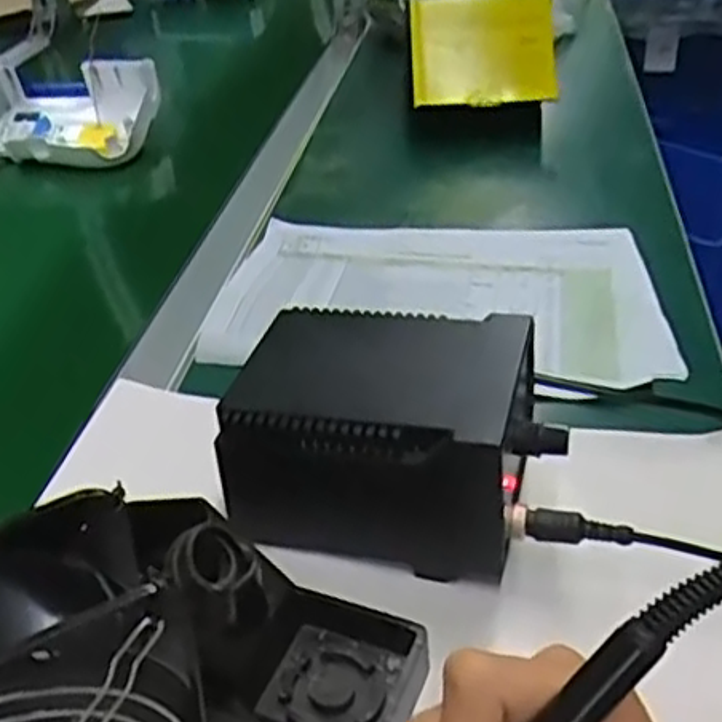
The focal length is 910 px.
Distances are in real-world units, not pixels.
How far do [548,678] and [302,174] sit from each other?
656 mm

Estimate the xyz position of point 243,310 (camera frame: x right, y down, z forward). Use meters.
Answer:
(-0.083, -0.036, 0.641)

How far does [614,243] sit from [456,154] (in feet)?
0.83

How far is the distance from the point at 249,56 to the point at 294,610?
46.22 inches

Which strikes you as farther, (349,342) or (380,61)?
(380,61)

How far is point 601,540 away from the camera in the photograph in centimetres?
42.6

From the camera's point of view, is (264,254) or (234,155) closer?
(264,254)

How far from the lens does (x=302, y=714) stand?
377 mm

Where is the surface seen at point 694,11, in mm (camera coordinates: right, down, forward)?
(581, -610, 1614)

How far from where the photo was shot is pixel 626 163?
867mm

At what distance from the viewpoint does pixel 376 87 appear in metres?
1.00

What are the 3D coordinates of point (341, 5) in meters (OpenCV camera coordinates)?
(-0.026, -0.464, 1.192)

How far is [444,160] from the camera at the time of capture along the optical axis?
929 mm

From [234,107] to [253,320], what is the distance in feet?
3.11

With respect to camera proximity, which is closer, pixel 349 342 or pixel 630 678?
pixel 630 678

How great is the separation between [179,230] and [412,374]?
2.054 feet

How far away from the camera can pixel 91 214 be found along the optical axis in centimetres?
101.1

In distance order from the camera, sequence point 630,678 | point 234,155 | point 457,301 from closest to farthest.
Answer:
point 630,678 → point 457,301 → point 234,155

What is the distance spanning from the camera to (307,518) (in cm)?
44.8

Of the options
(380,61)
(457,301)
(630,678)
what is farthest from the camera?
(380,61)

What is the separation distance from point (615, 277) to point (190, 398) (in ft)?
1.08

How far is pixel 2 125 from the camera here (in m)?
0.93

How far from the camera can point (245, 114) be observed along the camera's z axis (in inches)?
57.67
